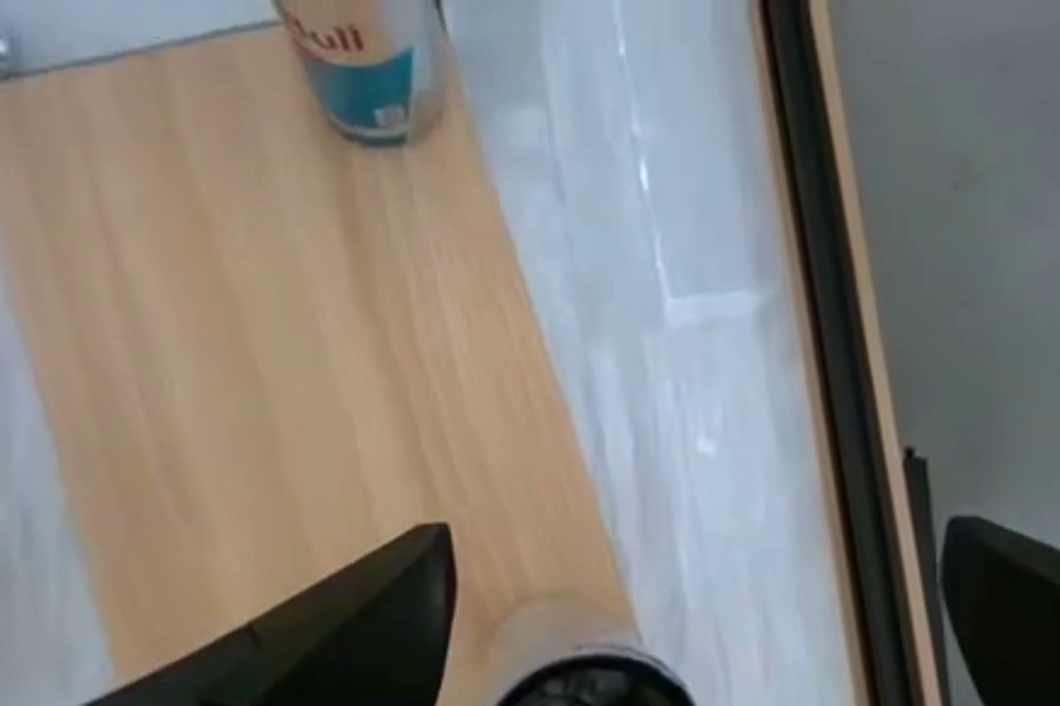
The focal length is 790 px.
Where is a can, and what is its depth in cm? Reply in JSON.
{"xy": [369, 40], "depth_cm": 25.7}
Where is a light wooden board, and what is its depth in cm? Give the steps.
Pixel: (272, 299)
Endpoints: (70, 498), (546, 364)
Size in pixels = √((546 − 70)² + (498 − 364)²) = 495 px
Actual size ≈ 19.3 cm
Depth = focal length × actual size / size in pixels = 790 × 19.3 / 495 = 30.8 cm
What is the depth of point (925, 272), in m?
1.32
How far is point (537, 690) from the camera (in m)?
0.17
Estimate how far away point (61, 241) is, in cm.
31.3
